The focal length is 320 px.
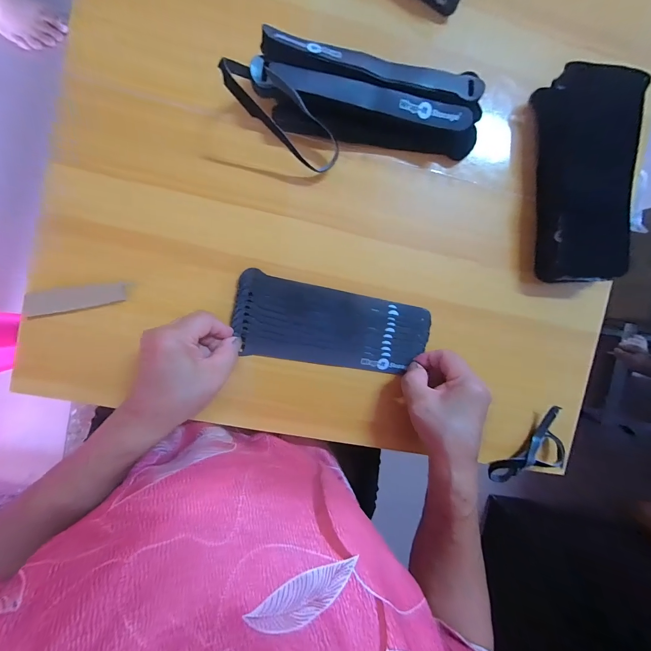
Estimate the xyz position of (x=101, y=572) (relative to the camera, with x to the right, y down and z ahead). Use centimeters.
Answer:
(-12.0, 13.2, 17.2)

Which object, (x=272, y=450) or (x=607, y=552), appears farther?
(x=607, y=552)

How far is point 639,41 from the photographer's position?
13.57 inches

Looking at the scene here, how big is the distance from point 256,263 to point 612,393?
3.551 feet

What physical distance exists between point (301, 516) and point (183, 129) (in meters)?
0.35

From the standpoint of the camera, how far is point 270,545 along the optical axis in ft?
0.70

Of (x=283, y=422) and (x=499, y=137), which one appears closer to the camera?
(x=283, y=422)

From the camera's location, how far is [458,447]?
278 mm

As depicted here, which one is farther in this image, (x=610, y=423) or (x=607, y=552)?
(x=610, y=423)

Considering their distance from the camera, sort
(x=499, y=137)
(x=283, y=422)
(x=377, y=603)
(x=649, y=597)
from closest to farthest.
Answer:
(x=377, y=603)
(x=283, y=422)
(x=499, y=137)
(x=649, y=597)

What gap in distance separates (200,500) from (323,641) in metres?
0.11

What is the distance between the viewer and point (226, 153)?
1.040 ft

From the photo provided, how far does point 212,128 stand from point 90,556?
0.35 metres

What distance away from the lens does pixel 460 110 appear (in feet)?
0.97

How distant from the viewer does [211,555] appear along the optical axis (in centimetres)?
19.6

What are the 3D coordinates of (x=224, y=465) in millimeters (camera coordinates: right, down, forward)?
(-77, 107, 246)

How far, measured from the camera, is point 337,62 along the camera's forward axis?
0.923 ft

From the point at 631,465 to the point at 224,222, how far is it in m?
1.25

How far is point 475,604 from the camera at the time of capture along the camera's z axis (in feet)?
1.00

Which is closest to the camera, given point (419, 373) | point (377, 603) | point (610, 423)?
point (377, 603)

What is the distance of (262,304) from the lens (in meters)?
0.32

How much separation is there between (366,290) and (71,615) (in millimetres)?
307

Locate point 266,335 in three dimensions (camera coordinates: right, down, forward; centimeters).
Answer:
(-5.9, 1.0, 32.5)
